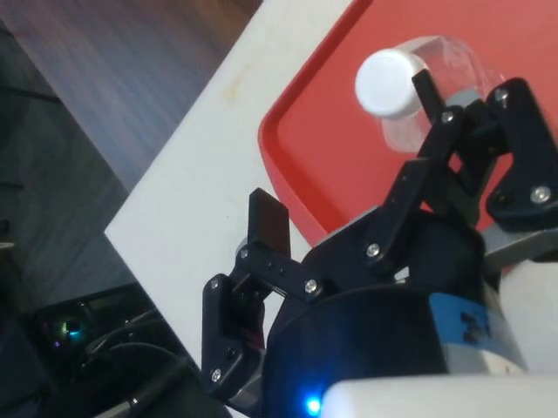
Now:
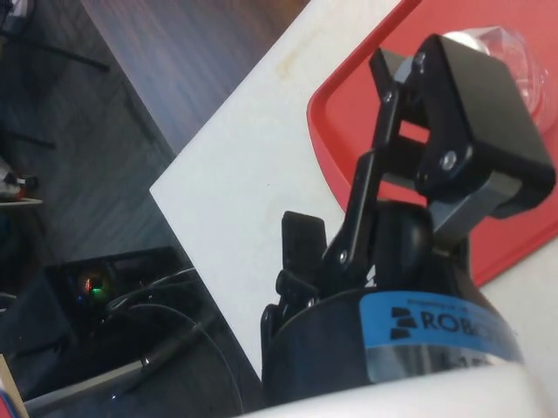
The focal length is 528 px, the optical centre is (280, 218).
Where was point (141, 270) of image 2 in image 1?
[120, 307]
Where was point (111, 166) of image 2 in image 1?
[81, 202]
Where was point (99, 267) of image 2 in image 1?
[75, 309]
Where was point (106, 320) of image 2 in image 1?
[87, 364]
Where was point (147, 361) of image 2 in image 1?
[135, 401]
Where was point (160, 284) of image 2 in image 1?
[141, 320]
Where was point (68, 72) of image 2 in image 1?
[29, 111]
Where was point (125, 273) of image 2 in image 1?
[104, 313]
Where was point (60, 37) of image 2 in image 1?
[18, 76]
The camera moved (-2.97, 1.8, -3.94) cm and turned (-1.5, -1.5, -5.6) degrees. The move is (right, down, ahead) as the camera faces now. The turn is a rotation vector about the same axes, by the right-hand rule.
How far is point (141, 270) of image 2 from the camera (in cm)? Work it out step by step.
Match in image 1: (120, 307)
Lens distortion: small
Without the rotation = (120, 307) rotated by (1.5, 1.5, 5.6) degrees = (128, 277)
Disparity in x = 128 − 141 = -13 px
Pixels from centre = 128 − 280 = -152 px
Depth = (focal length × move right − pixels from centre × move ahead) / disparity = (528 × (-2.97) − (-152) × (-3.94)) / (-13) = (-1568.16 − 598.88) / (-13) = -2167.04 / (-13) = 166.7 cm
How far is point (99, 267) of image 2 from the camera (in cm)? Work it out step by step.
Match in image 1: (75, 309)
Lens distortion: small
Without the rotation = (75, 309) rotated by (1.5, 1.5, 5.6) degrees = (84, 275)
Disparity in x = 84 − 99 = -15 px
Pixels from centre = 84 − 280 = -196 px
Depth = (focal length × move right − pixels from centre × move ahead) / disparity = (528 × (-2.97) − (-196) × (-3.94)) / (-15) = (-1568.16 − 772.24) / (-15) = -2340.4 / (-15) = 156.0 cm
